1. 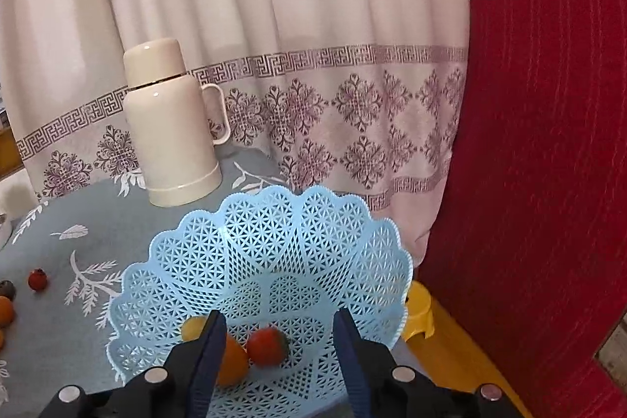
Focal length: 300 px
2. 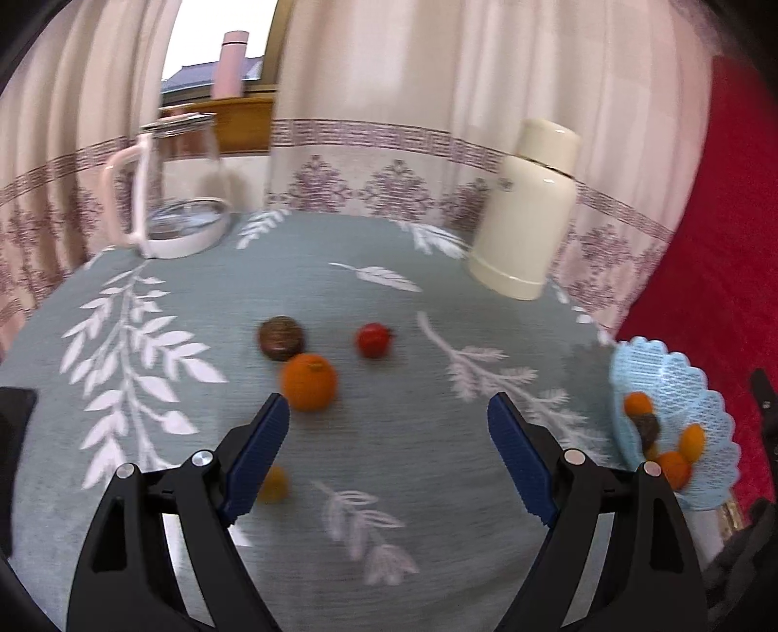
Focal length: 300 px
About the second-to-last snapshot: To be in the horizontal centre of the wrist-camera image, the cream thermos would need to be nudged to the right.
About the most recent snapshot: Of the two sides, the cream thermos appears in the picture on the right.
